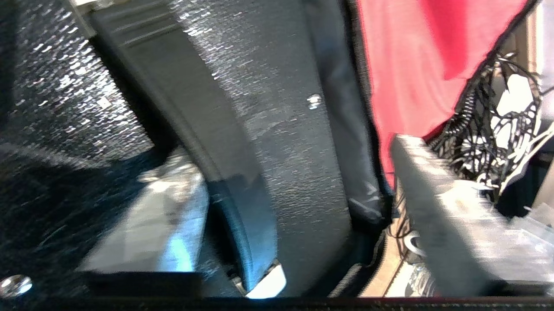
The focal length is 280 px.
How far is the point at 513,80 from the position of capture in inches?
22.49

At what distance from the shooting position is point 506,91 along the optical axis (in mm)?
575

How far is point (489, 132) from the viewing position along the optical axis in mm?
596

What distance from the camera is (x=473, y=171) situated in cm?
59.8

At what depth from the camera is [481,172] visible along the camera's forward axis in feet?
1.94

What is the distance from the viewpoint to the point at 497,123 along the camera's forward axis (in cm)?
59.0
